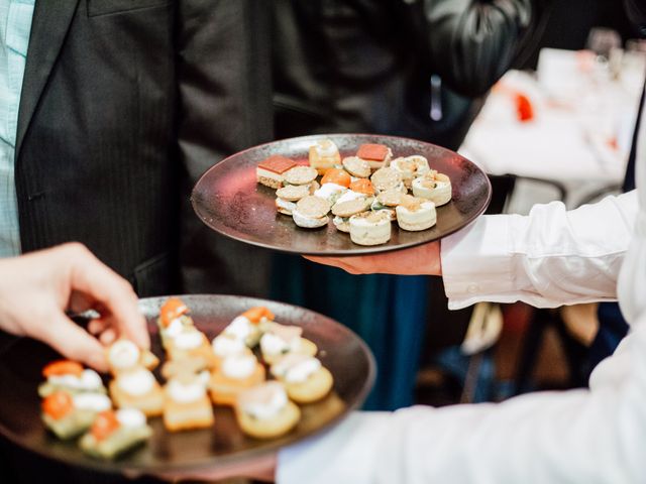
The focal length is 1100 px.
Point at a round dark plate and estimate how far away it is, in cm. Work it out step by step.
Position in the image: (280, 231)
Edges: (193, 203), (490, 191)
Apparent span = √((490 - 193)² + (203 - 191)²) = 297 px
Real span ≈ 30.0 cm
Depth = focal length × real span / apparent span = 1100 × 30.0 / 297 = 111.1 cm
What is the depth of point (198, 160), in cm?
129.2
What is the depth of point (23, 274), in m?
0.92
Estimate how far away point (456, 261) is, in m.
1.14
